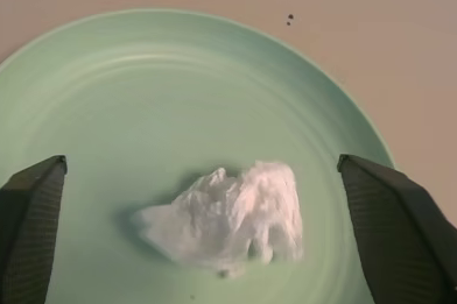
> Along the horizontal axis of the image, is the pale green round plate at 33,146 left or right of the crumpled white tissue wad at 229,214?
left
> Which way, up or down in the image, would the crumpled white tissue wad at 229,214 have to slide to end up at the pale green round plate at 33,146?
up
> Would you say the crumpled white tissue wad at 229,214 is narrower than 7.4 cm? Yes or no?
yes
